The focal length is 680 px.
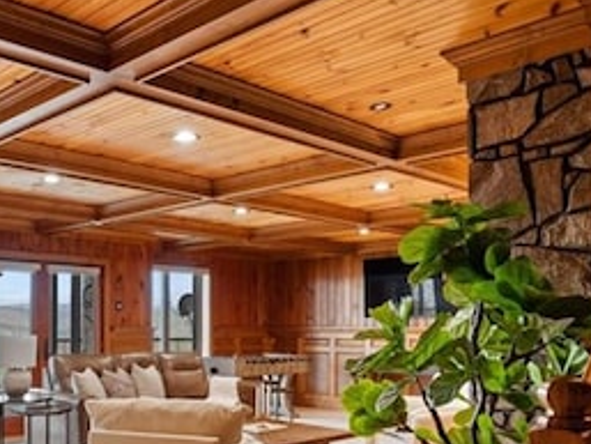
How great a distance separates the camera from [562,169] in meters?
3.22

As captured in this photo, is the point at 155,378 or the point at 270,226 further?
the point at 270,226

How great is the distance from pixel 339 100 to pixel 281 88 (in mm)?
421

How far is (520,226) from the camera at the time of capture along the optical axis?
3.28 meters

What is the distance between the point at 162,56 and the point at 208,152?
7.38ft

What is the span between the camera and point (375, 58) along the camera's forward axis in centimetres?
356

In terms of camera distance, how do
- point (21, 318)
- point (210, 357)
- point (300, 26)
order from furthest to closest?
1. point (210, 357)
2. point (21, 318)
3. point (300, 26)

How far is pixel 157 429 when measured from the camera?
3.56 metres

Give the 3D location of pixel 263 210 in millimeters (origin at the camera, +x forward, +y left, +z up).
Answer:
(7239, 374, 100)

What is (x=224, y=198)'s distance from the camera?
6.27 meters

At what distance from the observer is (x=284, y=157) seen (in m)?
5.45

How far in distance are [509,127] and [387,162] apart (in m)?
1.66

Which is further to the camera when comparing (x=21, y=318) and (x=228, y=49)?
(x=21, y=318)

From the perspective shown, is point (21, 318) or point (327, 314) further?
point (327, 314)

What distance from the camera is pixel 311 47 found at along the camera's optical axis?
336cm

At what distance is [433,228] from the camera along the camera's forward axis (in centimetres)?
248

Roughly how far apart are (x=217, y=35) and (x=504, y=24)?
127cm

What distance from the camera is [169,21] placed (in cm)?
283

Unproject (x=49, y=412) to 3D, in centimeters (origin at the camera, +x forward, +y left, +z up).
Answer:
(522, 203, -158)

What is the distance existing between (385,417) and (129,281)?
7.18 metres

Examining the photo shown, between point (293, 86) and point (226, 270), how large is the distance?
25.0 feet

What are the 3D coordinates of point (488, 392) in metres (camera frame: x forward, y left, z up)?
(2.44, -0.64, -0.59)

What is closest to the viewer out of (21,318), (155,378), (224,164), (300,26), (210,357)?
(300,26)
